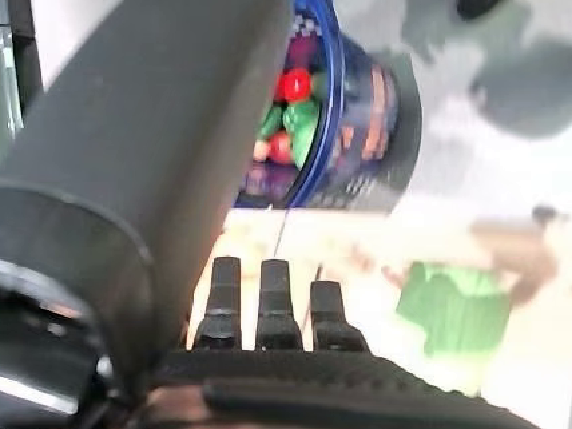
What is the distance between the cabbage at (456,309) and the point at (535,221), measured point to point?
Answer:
40.5 cm
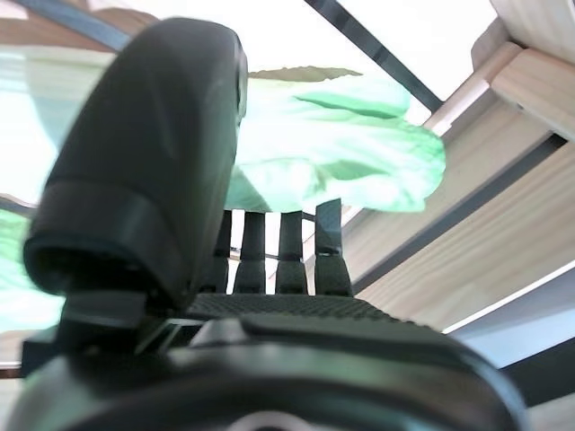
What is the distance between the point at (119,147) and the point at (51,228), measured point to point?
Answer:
1.9 cm
